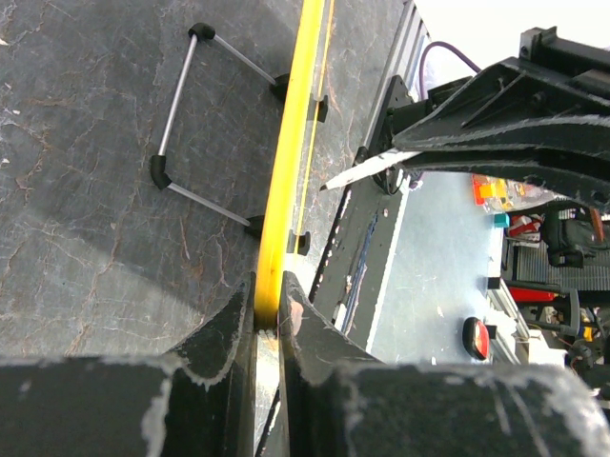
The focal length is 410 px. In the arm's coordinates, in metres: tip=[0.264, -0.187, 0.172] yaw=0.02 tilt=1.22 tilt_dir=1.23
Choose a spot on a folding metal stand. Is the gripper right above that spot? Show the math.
Folding metal stand: pixel (202, 32)
Spot straight below the gripper: (89, 293)
Error right in the image ≈ 0.075 m
Error up in the image ≈ 0.224 m
Image right, in the arm's axes = (cos(yaw), sin(yaw)) = (cos(0.02), sin(0.02)) = (1.000, 0.020)
Image up, in the arm's axes = (-sin(yaw), cos(yaw)) = (-0.020, 1.000)
Move = error right × image right + error up × image up = 0.075 × (1.000, 0.020) + 0.224 × (-0.020, 1.000) = (0.071, 0.226) m
New position = tip + move = (0.264, -0.187) + (0.071, 0.226) = (0.335, 0.039) m
Length of the move = √(0.071² + 0.226²) = 0.237 m
Lined up (within 0.02 m)? 0.237 ≥ 0.02, so no
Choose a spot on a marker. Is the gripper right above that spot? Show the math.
Marker: pixel (376, 164)
Spot straight below the gripper: (89, 293)
Error right in the image ≈ 0.121 m
Error up in the image ≈ 0.081 m
Image right, in the arm's axes = (cos(yaw), sin(yaw)) = (cos(0.02), sin(0.02)) = (1.000, 0.020)
Image up, in the arm's axes = (-sin(yaw), cos(yaw)) = (-0.020, 1.000)
Move = error right × image right + error up × image up = 0.121 × (1.000, 0.020) + 0.081 × (-0.020, 1.000) = (0.119, 0.083) m
New position = tip + move = (0.264, -0.187) + (0.119, 0.083) = (0.383, -0.104) m
Length of the move = √(0.119² + 0.083²) = 0.145 m
Lined up (within 0.02 m)? 0.145 ≥ 0.02, so no
